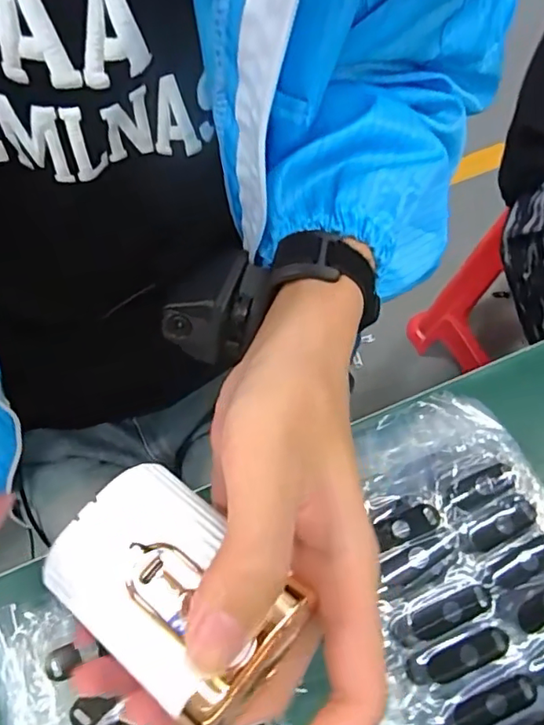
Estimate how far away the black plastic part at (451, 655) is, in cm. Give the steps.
Endpoints: (411, 679), (505, 633)
Physical span ~ 4.9 cm
Apparent span = sqrt((505 - 411)**2 + (679 - 633)**2) = 105 px
Focal length ~ 550 px
Depth = focal length * physical span / apparent span = 550 * 4.9 / 105 = 25.7 cm
